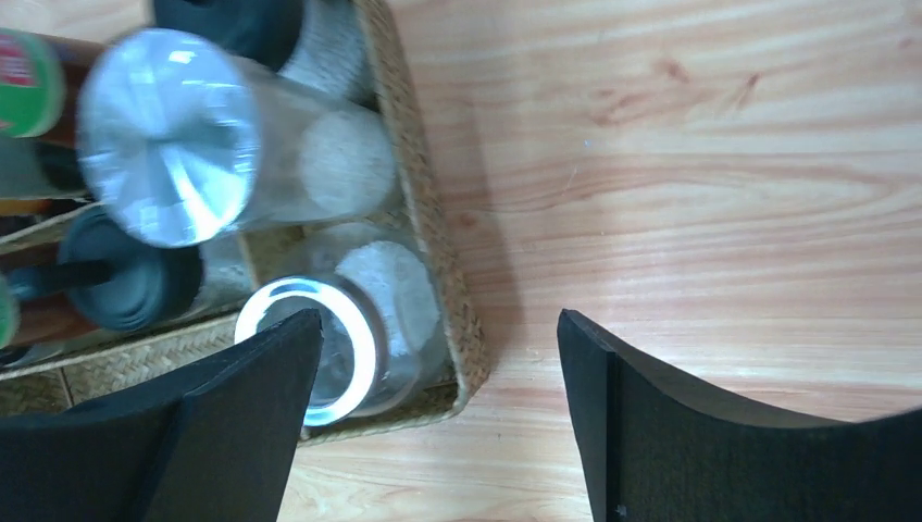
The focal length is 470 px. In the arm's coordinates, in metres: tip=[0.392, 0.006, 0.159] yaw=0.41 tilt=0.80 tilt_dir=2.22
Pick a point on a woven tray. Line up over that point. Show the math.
Woven tray: pixel (52, 385)
Going straight down, the gripper lands at: (504, 267)
Offset right in the image: about -0.360 m
Offset up in the image: about -0.104 m
Image right, in the arm's axes = (cos(yaw), sin(yaw)) = (cos(0.41), sin(0.41)) = (0.917, 0.399)
Image up, in the arm's axes = (-sin(yaw), cos(yaw)) = (-0.399, 0.917)
Move = offset right * image right + offset up * image up = -0.360 * (0.917, 0.399) + (-0.104) * (-0.399, 0.917) = (-0.289, -0.239) m
New position = tip + move = (0.392, 0.006) + (-0.289, -0.239) = (0.103, -0.233) m
Distance to move = sqrt((-0.289)^2 + (-0.239)^2) = 0.375 m
Already lined up (within 0.02 m)? 0.375 >= 0.02, so no
